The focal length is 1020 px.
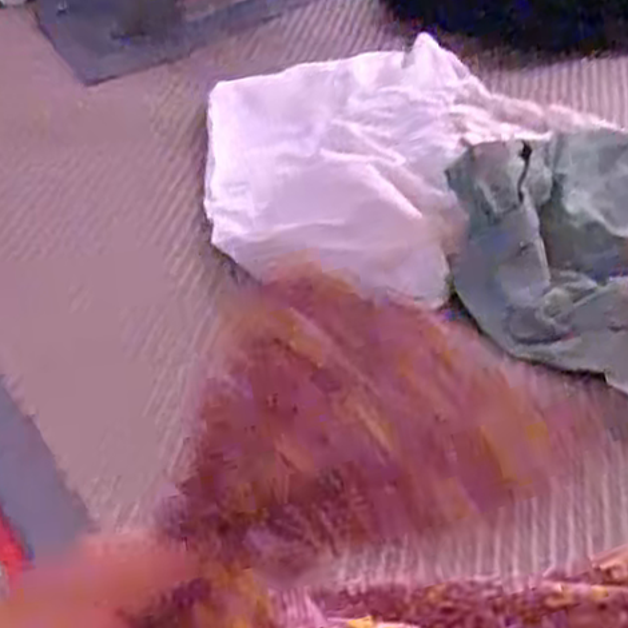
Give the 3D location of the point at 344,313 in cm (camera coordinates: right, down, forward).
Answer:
(0.9, 0.0, 31.5)

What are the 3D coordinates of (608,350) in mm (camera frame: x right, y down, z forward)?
(182, 22, 643)

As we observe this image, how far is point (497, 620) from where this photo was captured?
1.537ft

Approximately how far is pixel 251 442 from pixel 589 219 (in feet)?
1.361

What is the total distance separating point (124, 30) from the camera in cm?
101.2

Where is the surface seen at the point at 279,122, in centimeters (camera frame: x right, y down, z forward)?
(-2.9, -16.2, 85.5)

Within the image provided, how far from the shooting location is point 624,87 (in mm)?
965

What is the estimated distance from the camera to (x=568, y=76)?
0.953m

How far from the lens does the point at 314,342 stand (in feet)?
1.054

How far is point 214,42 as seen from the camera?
1043 millimetres

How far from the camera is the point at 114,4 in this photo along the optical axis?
38.76 inches

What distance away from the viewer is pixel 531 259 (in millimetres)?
660

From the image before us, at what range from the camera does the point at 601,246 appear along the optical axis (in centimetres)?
69.1
